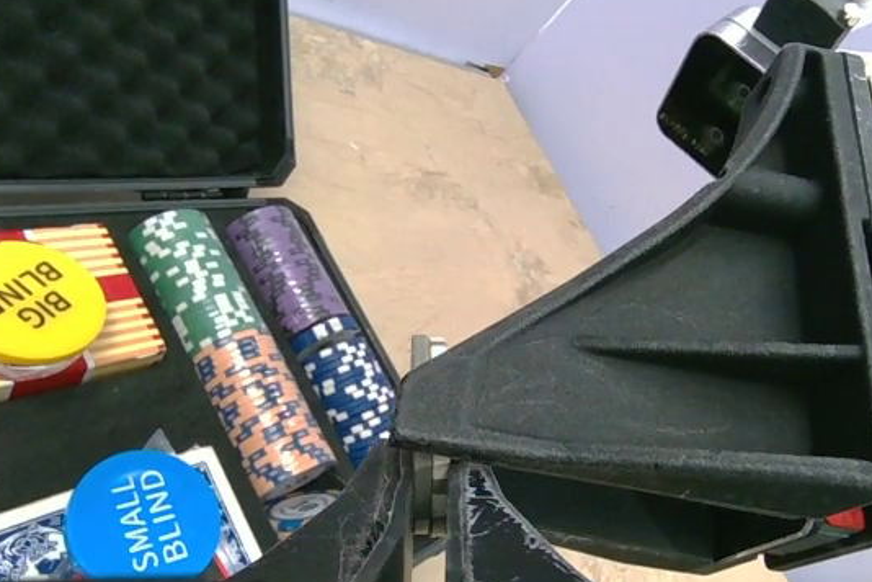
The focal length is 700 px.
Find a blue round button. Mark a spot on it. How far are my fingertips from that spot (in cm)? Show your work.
Where the fingertips would meet: pixel (434, 456), depth ≈ 14.8 cm
Blue round button: pixel (146, 509), depth ≈ 23.3 cm
Forward = object depth - fingertip depth = 23.3 - 14.8 = 8.5 cm
Right of the fingertips ≈ -10.1 cm
Down from the fingertips ≈ 3.3 cm
Total distance = sqrt(forward^2 + right^2 + down^2) = sqrt(8.5^2 + (-10.1)^2 + 3.3^2) = 13.6 cm
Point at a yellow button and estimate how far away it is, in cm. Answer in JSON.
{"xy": [20, 293], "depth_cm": 24.3}
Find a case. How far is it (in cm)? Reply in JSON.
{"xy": [25, 67], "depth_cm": 29.9}
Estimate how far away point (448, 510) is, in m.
0.10
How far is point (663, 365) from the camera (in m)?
0.13
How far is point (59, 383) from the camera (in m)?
0.26
